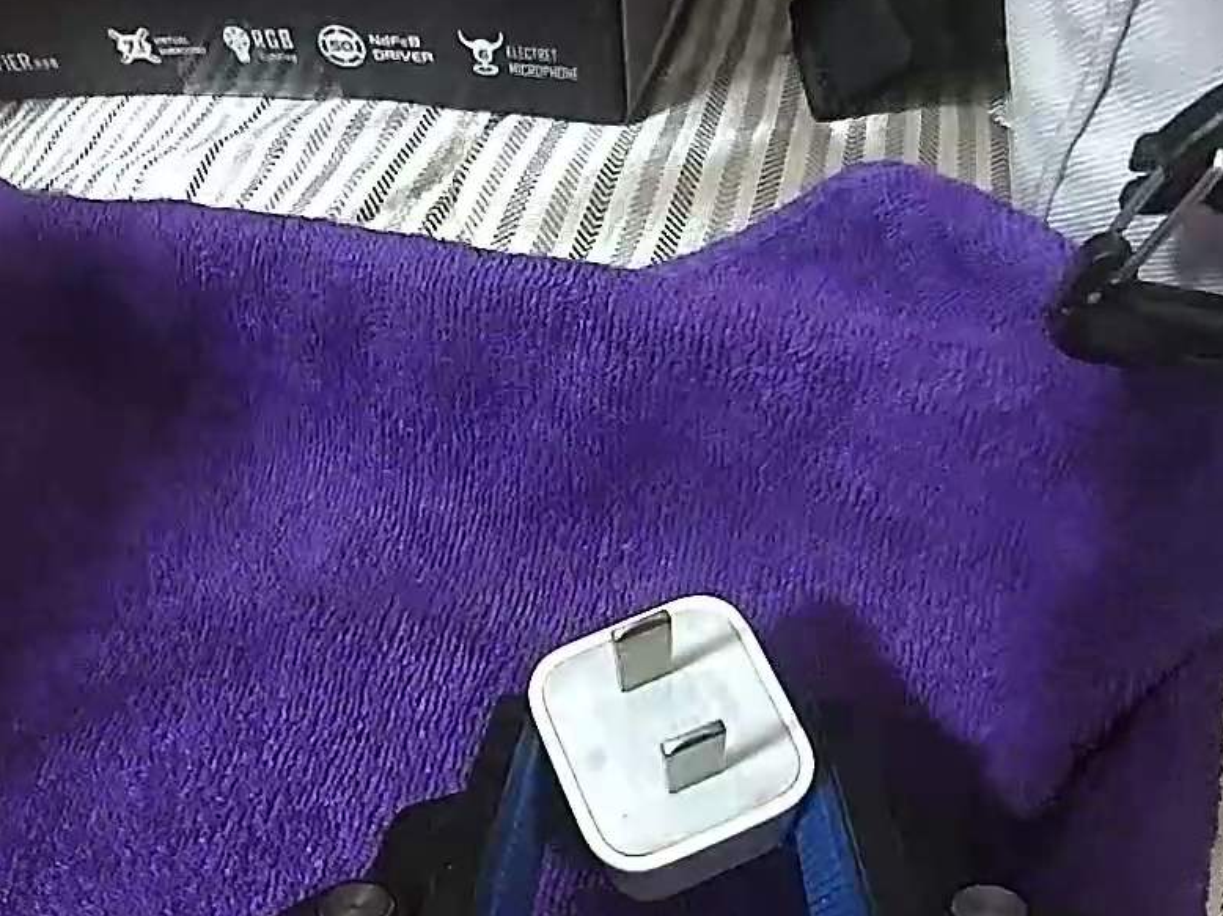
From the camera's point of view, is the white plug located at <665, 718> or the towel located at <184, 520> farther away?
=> towel
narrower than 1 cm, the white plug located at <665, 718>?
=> no
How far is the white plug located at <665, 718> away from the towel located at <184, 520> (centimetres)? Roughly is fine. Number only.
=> 9
